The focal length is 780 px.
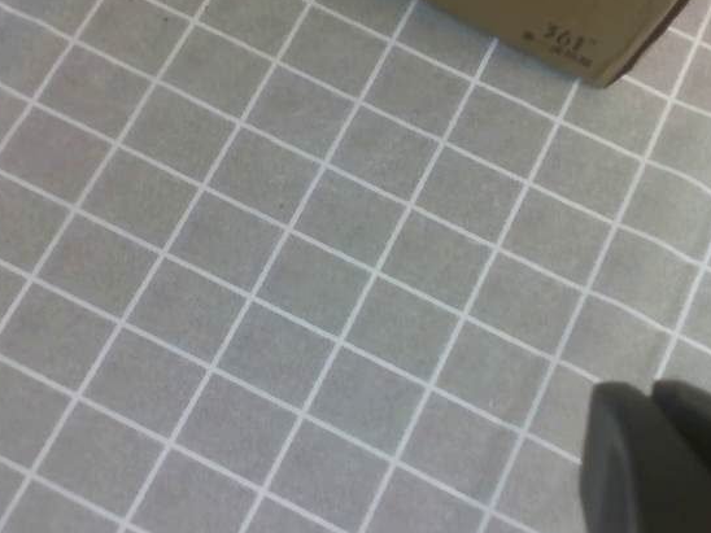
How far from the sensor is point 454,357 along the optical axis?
14.80 inches

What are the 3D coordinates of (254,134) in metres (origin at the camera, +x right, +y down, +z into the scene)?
(-0.051, -0.068, 0.401)

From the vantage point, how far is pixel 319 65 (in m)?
0.414

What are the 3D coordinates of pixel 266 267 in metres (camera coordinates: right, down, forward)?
(-0.044, 0.001, 0.382)

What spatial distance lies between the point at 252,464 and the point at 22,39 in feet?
0.809

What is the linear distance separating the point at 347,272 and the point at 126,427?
0.415 feet

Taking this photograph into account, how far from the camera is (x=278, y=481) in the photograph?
354mm

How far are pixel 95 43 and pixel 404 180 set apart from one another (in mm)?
174

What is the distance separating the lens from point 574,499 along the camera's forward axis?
1.184ft

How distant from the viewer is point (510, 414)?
0.370m

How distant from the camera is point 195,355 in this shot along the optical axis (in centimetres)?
36.7

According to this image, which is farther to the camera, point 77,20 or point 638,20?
point 77,20

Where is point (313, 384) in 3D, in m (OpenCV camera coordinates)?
(-0.020, 0.056, 0.368)

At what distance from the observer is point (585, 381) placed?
14.83 inches

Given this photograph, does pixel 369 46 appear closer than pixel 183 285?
No

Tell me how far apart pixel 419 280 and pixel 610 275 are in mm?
95

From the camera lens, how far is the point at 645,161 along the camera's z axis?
411 mm

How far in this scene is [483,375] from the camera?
37.4cm

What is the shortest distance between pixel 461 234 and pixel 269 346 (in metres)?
0.111

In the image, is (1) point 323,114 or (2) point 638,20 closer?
(2) point 638,20

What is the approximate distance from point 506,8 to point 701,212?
0.469 feet
